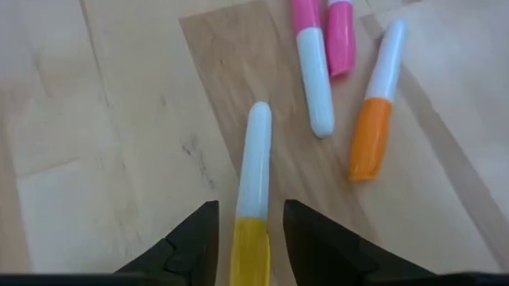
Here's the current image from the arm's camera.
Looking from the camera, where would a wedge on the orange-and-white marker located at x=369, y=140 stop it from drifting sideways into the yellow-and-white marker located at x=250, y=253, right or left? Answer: Left
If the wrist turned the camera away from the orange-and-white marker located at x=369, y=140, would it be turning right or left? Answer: Left
